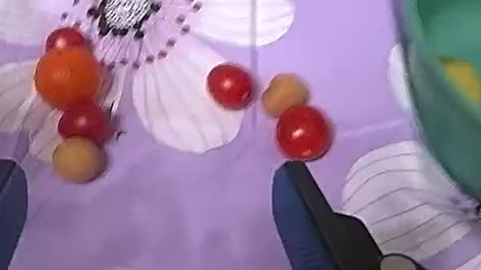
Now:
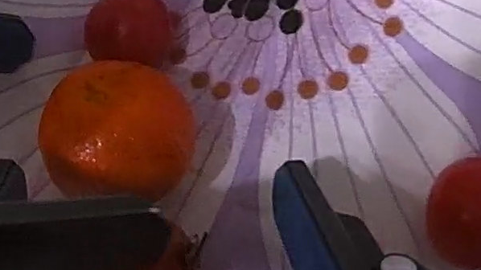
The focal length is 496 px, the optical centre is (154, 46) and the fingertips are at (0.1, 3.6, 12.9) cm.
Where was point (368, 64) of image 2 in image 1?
[176, 45]
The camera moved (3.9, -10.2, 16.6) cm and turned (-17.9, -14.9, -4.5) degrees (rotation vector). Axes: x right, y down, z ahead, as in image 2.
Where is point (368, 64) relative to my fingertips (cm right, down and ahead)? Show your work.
Match in image 1: (176, 45)
Lens distortion: large, but it mostly cancels out here
With the camera's turn undone = (176, 45) rotated by (17.9, 14.9, 4.5) degrees = (322, -113)
Shift in y = -113 - 64 = -177 px
Pixels from centre = -113 - 46 = -159 px
Depth = (focal length × move down - pixels from centre × move ahead) / shift = (496 × (-10.2) - (-159) × 16.6) / (-177) = (-5059.2 - (-2639.4)) / (-177) = -2419.8 / (-177) = 13.7 cm
Right of the camera ≈ 6.3 cm
Down from the camera ≈ 0.6 cm
Offset = (right, down, depth) - fingertips = (6.3, 0.6, 13.7) - (0.1, 3.6, 12.9) = (6.2, -3.0, 0.8) cm
Is that point where the fingertips would close? no
